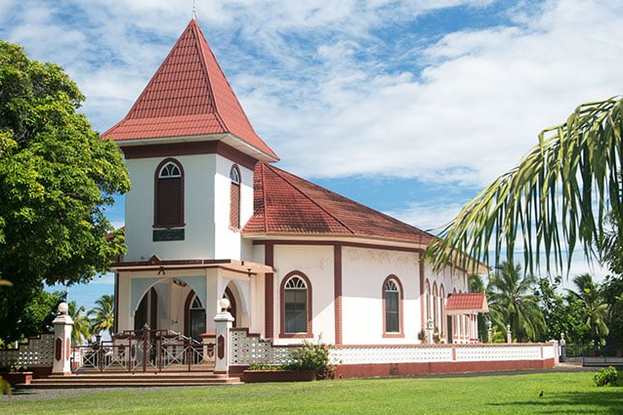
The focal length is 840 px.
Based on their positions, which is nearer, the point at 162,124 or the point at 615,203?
the point at 615,203

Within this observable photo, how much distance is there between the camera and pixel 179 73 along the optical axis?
3314 cm

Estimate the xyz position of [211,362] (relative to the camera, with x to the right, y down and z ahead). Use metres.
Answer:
(-3.22, 5.01, 27.12)

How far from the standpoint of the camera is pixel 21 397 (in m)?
20.8

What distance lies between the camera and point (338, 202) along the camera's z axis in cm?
3692

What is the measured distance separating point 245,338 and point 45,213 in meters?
7.94

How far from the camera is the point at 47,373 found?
88.4ft

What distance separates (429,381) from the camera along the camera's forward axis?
24852 mm

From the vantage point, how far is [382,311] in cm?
3298

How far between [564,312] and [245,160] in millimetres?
42562

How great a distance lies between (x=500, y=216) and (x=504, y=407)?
36.3ft

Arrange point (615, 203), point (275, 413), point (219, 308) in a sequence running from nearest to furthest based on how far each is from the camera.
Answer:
1. point (615, 203)
2. point (275, 413)
3. point (219, 308)

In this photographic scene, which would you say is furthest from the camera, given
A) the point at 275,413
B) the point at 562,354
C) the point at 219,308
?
the point at 562,354

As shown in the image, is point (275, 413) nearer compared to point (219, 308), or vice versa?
point (275, 413)

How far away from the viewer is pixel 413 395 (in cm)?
1812

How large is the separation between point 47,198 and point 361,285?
44.9ft

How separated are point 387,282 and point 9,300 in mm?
14330

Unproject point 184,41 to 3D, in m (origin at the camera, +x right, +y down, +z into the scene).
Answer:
(-5.16, -6.73, 34.31)

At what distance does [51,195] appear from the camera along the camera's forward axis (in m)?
22.8

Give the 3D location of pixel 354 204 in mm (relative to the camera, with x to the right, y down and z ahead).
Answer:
(1967, -130, 37867)

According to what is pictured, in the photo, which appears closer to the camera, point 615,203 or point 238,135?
point 615,203

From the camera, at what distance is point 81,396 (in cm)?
2065

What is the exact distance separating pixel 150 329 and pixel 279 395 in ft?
38.7
